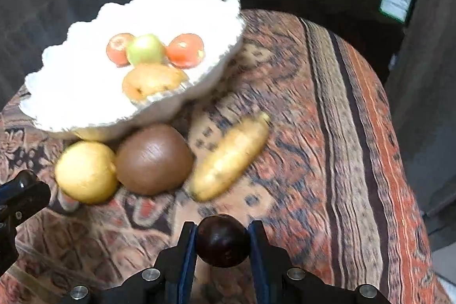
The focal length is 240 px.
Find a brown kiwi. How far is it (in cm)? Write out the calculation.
Location: (154, 162)
Edges: (136, 132), (169, 190)
Span in the image = sqrt((169 - 136)^2 + (190 - 132)^2) = 67 px
Physical span: about 5.3 cm
Distance from the camera = focal length * physical span / span in the image = 240 * 5.3 / 67 = 19.0 cm
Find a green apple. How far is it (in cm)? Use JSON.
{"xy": [144, 48], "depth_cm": 24.9}
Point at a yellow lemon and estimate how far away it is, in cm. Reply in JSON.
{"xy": [85, 168], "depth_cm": 17.1}
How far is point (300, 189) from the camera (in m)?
0.19
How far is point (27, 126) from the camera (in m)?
0.27
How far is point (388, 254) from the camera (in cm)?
14.8
